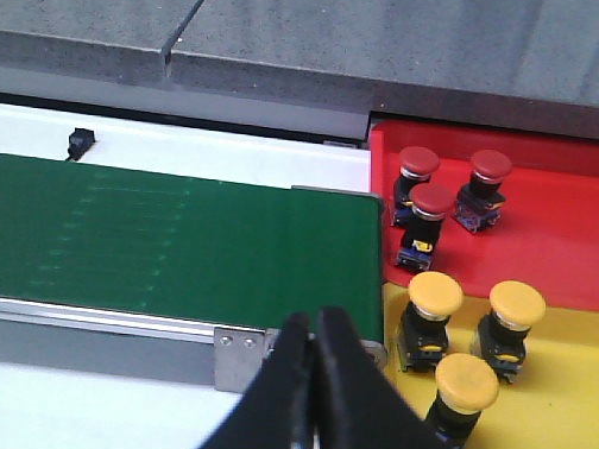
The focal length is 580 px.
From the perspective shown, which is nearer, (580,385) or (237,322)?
(237,322)

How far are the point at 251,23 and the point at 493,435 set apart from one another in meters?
0.500

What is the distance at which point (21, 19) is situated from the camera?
634 millimetres

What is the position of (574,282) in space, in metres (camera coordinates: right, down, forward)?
(0.248, 0.052, 0.529)

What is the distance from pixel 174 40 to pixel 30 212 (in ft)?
0.887

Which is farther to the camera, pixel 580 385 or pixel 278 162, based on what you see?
pixel 278 162

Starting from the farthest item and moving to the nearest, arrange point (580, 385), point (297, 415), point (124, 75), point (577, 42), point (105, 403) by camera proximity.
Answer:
point (577, 42) > point (124, 75) > point (580, 385) > point (105, 403) > point (297, 415)

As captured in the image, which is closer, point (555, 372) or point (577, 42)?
point (555, 372)

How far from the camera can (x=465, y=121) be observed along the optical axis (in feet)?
2.033

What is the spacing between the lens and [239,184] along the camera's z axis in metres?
0.490

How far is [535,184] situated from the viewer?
2.080 ft

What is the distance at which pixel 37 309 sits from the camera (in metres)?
0.390

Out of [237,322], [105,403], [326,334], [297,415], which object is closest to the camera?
[297,415]

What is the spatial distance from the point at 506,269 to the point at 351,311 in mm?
205

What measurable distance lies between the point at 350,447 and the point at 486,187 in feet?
1.624

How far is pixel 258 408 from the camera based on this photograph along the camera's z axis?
0.080 metres

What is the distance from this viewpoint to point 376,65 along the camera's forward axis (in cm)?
62.1

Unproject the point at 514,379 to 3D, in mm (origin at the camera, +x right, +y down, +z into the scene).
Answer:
(159, 115, 440)

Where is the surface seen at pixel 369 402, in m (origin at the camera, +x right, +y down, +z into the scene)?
(0.009, 0.024, 0.081)

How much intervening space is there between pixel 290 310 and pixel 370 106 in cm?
30.3

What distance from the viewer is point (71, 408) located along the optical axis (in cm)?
41.2

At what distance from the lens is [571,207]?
610mm

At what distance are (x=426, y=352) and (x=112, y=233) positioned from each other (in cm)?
24.5
